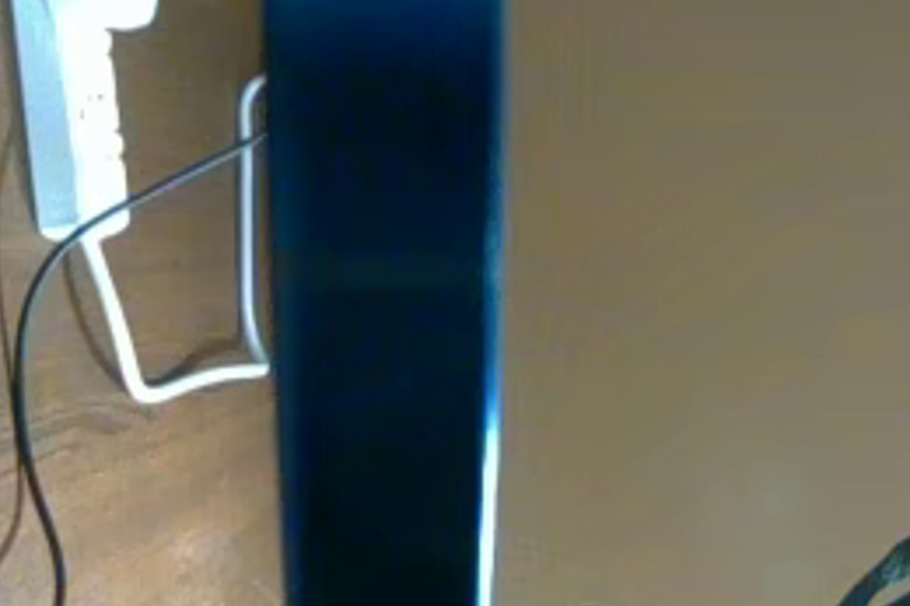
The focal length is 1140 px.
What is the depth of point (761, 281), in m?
0.93
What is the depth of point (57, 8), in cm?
54.2
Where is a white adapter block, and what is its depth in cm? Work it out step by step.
Position in the image: (68, 96)
Opposite edges: (17, 29), (149, 14)
Size in the image = √((149 - 17)² + (29 - 14)²) = 133 px
Physical size ≈ 6.4 cm
Depth = focal length · physical size / size in the image = 1140 · 6.4 / 133 = 54.9 cm
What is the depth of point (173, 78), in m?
0.74
